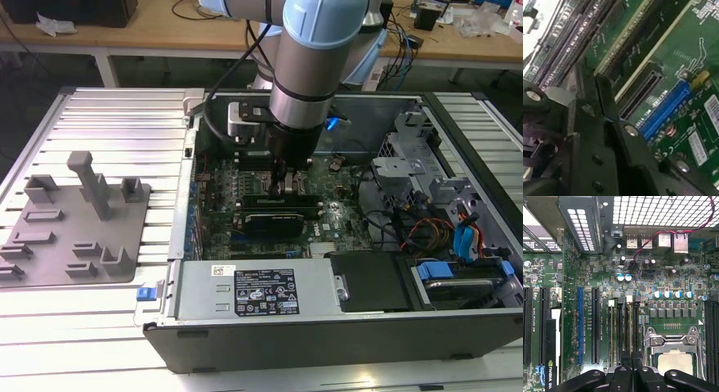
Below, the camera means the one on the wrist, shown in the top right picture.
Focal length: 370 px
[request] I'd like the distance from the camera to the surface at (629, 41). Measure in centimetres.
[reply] I'd say 18.1 cm.
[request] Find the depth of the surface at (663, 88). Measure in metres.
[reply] The surface at (663, 88) sits about 0.204 m away.
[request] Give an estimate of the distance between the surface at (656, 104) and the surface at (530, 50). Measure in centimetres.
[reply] About 7.6 cm, straight-line.
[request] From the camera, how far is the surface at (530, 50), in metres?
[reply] The camera is 0.186 m from the surface at (530, 50).
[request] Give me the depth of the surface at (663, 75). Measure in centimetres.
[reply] Roughly 19.4 cm.
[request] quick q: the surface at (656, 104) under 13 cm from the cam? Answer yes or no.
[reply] no
